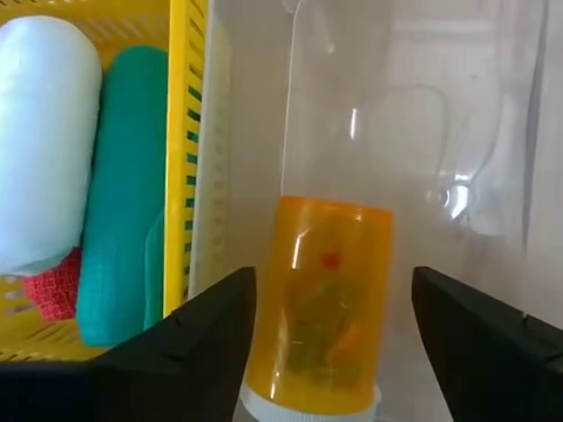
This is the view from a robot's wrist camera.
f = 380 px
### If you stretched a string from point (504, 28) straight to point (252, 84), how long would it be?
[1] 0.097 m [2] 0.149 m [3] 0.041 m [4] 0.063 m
[1]

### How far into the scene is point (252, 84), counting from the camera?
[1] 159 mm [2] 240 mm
[1]

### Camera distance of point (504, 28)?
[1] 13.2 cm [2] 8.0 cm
[1]

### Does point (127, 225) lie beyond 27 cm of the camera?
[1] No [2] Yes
[1]

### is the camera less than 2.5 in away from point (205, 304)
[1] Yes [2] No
[2]

